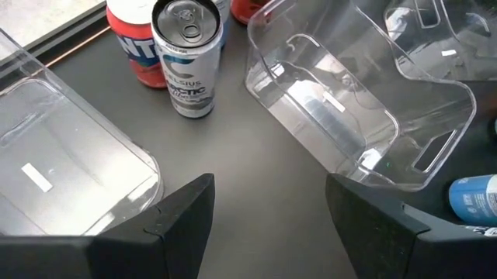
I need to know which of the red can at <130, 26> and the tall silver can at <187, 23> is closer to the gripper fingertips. tall silver can
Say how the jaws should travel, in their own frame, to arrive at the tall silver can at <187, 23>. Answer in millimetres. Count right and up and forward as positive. -61, 76, 122
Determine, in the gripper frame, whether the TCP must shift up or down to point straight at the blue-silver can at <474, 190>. down
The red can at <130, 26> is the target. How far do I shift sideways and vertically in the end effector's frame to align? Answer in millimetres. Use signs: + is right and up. -121, 77
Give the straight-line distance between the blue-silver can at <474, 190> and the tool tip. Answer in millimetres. 381
